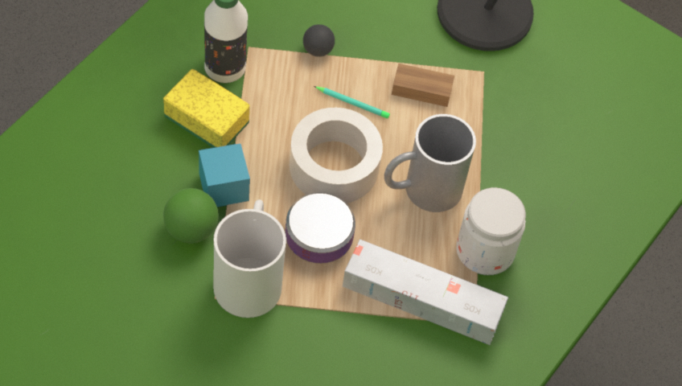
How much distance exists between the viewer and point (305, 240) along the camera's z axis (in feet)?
6.153

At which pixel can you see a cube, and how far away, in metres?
(224, 174), 1.896 metres

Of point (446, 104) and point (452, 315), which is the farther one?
point (446, 104)

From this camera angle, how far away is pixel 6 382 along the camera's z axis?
1.791 m

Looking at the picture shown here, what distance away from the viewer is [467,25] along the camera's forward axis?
209.4 cm

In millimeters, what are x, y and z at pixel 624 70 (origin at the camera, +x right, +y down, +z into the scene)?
(382, -165, 2096)

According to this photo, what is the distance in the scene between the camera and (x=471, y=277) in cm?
190.6

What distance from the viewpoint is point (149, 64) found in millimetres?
2043

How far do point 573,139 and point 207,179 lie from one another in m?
0.488

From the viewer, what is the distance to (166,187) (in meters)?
1.945

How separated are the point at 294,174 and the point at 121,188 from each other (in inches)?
8.52

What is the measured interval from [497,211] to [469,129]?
11.1 cm

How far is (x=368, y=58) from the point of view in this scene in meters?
2.075

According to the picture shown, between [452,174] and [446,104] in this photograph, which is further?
[446,104]

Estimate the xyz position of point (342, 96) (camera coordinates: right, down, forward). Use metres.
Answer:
(0.002, -0.125, 2.025)

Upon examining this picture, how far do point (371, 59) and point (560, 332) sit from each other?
0.455m

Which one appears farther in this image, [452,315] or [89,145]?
[89,145]

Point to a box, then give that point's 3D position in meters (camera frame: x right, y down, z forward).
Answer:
(424, 291), at (0.099, 0.117, 1.845)

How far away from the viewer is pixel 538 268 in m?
1.922
